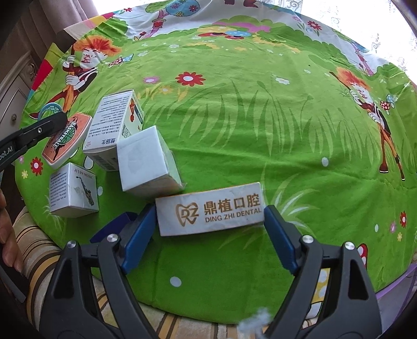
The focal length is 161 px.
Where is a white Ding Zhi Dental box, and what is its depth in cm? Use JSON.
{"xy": [182, 223], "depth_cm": 10.9}
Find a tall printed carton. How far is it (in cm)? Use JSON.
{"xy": [112, 130], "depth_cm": 11.0}
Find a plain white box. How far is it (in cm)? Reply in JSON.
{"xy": [146, 161], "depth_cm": 9.6}
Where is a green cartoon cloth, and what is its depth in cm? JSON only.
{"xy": [260, 117], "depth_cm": 16.0}
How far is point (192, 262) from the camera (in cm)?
10.9
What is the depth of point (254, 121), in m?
0.16
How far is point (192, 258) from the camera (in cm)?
11.1
